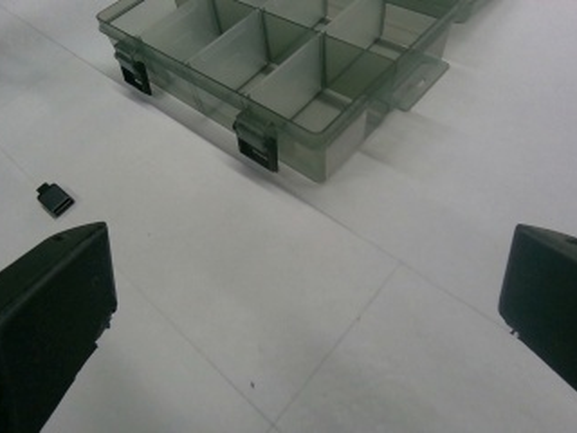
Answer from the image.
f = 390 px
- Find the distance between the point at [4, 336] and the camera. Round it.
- 5 centimetres
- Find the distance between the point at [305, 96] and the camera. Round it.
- 24 centimetres
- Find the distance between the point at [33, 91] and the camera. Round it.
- 29 centimetres
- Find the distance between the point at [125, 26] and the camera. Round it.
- 27 centimetres
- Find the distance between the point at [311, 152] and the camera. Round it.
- 19 centimetres
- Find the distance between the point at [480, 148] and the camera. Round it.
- 22 centimetres
